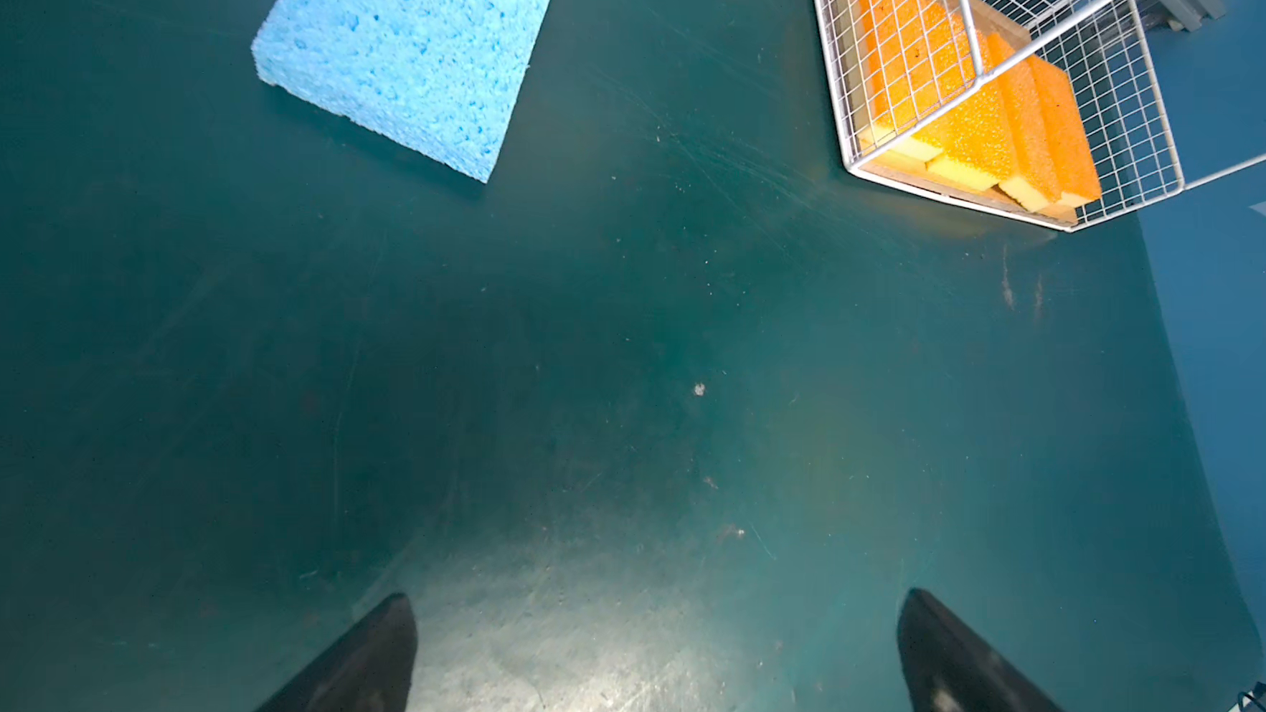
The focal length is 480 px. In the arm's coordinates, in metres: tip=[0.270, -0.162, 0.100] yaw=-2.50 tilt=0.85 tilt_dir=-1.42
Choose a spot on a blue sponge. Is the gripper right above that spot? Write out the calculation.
Blue sponge: at (395, 36)
Going straight down, the gripper lands at: (530, 548)
Offset right in the picture ≈ -0.061 m
Offset up in the picture ≈ 0.162 m
Picture right, in the arm's axes = (cos(yaw), sin(yaw)) = (cos(-2.50), sin(-2.50)) = (-0.801, -0.598)
Picture up, in the arm's axes = (-sin(yaw), cos(yaw)) = (0.598, -0.801)
Move = offset right × picture right + offset up × picture up = -0.061 × (-0.801, -0.598) + 0.162 × (0.598, -0.801) = (0.146, -0.093) m
Target = tip + move = (0.270, -0.162) + (0.146, -0.093) = (0.416, -0.255) m
Distance to move = √(0.146² + (-0.093)²) = 0.173 m
Lined up (within 0.02 m)? 0.173 ≥ 0.02, so no
